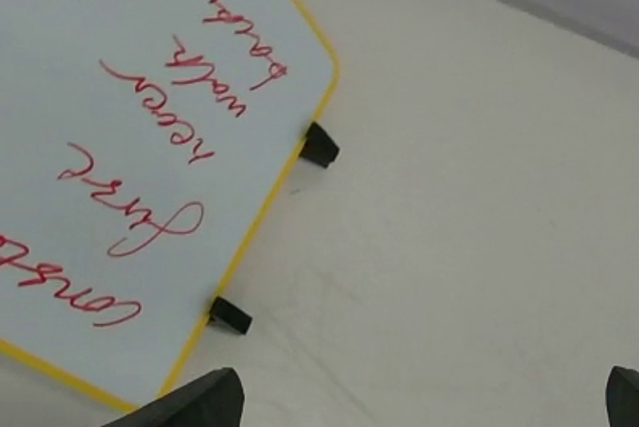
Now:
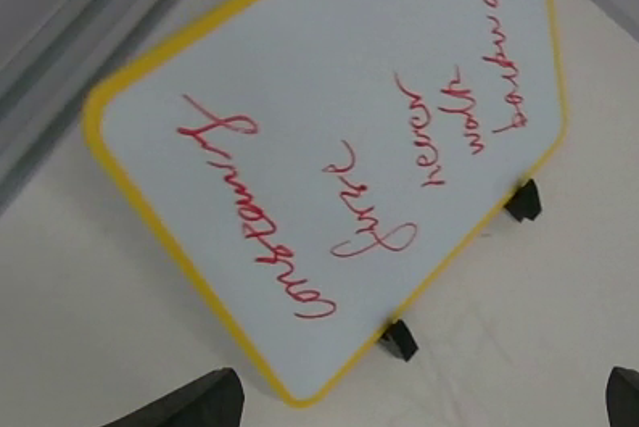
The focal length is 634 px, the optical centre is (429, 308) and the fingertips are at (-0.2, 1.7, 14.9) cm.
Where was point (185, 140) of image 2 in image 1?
out of view
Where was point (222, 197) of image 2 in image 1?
out of view
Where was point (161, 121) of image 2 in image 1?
out of view
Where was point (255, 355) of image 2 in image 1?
[65, 376]
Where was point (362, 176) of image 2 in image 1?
[110, 172]
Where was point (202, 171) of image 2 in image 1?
out of view
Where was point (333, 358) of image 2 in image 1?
[161, 355]
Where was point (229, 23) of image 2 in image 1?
out of view
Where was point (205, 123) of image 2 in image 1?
out of view
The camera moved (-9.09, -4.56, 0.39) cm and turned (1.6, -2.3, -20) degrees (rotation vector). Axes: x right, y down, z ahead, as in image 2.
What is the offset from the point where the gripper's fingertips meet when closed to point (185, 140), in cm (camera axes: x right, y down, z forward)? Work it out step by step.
Same point in image 1: out of view, so can't triangulate
Depth ≈ 27.0 cm
Right of the camera = (x - centre x) * depth / focal length = (185 - 429) * 27.0 / 634 = -10.4 cm
Down from the camera = (y - centre y) * depth / focal length = (140 - 308) * 27.0 / 634 = -7.2 cm
Offset = (right, down, depth) - fingertips = (-10.4, -7.2, 27.0) - (-0.2, 1.7, 14.9) = (-10.2, -8.9, 12.1) cm
Would closing now pinch that exact spot? no
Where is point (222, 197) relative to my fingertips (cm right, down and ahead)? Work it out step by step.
Same point in image 1: out of view, so can't triangulate
Depth ≈ 29.3 cm
Right of the camera = (x - centre x) * depth / focal length = (222 - 429) * 29.3 / 634 = -9.6 cm
Down from the camera = (y - centre y) * depth / focal length = (197 - 308) * 29.3 / 634 = -5.1 cm
Offset = (right, down, depth) - fingertips = (-9.6, -5.1, 29.3) - (-0.2, 1.7, 14.9) = (-9.4, -6.8, 14.4) cm
Would closing now pinch that exact spot? no
